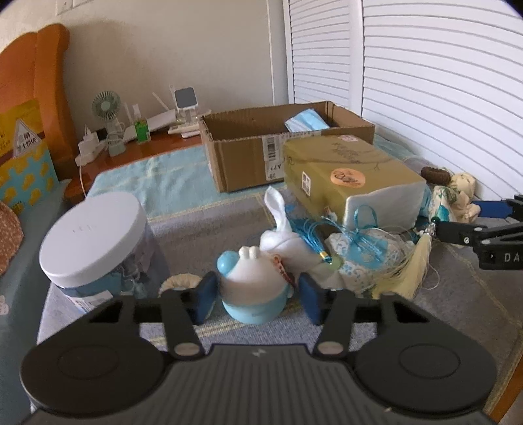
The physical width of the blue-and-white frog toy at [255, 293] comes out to 3.9 centimeters.
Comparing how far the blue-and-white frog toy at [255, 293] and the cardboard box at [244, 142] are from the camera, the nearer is the blue-and-white frog toy.
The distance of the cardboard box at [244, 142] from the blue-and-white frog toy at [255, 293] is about 17.4 centimeters.
